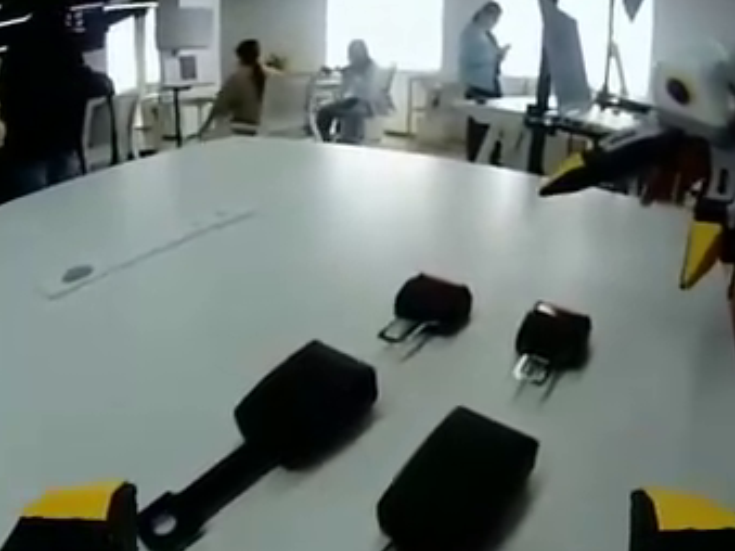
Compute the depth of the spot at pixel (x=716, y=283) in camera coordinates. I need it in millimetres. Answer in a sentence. The range from the camera to the spot at pixel (x=716, y=283) is 407 mm.
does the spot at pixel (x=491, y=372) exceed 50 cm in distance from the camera no
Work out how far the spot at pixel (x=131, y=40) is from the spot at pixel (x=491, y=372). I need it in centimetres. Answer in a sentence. Measured point to point, the spot at pixel (x=131, y=40) and the spot at pixel (x=491, y=372) are 662.8 cm apart.
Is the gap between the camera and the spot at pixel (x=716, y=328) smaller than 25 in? yes
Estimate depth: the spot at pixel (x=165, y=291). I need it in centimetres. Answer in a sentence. The spot at pixel (x=165, y=291) sits 39.2 cm from the camera.
